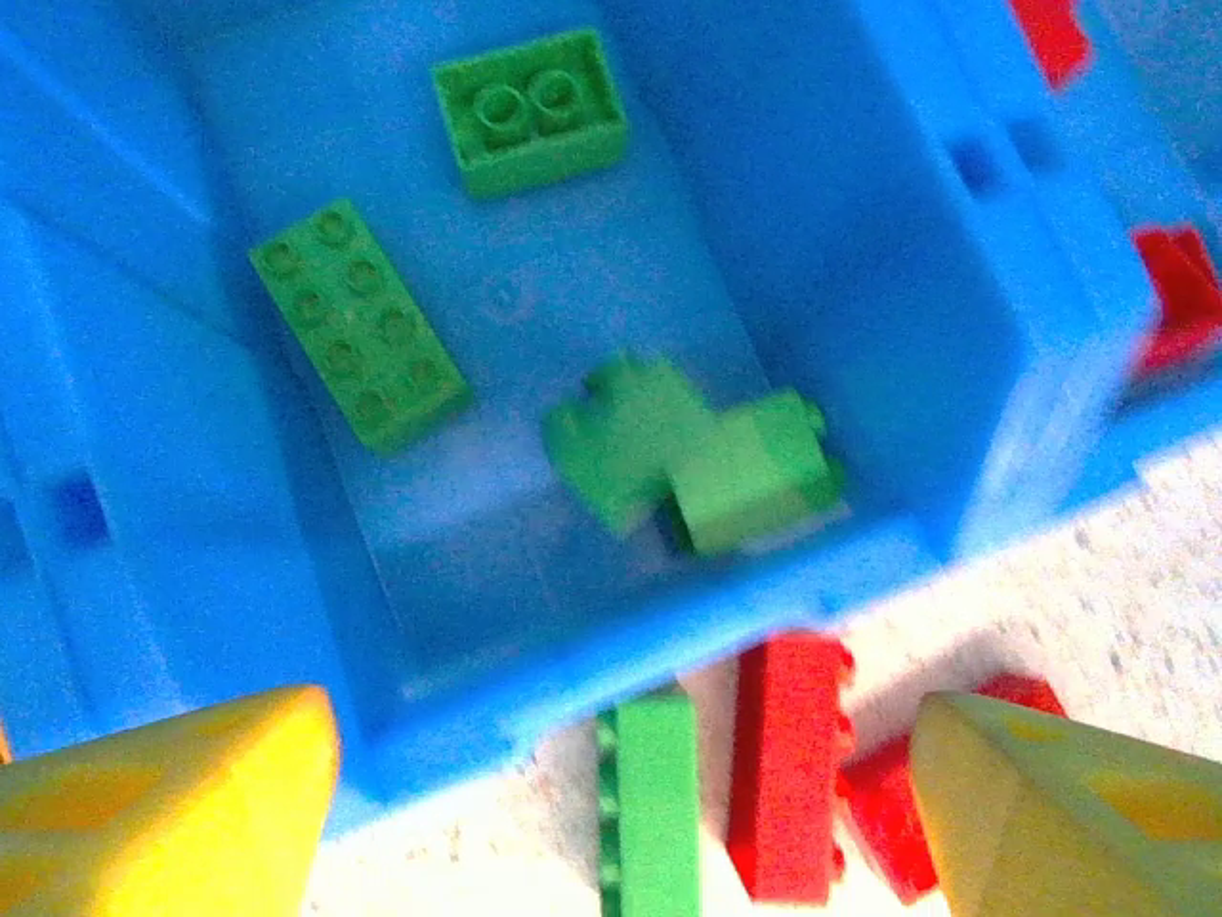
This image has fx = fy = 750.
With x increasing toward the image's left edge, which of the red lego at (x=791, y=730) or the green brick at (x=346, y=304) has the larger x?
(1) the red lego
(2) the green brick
(2) the green brick
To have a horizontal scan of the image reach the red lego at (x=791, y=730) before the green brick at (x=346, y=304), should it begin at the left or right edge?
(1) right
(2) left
(1) right
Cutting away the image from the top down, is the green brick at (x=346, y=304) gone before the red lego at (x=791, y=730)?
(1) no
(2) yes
(2) yes
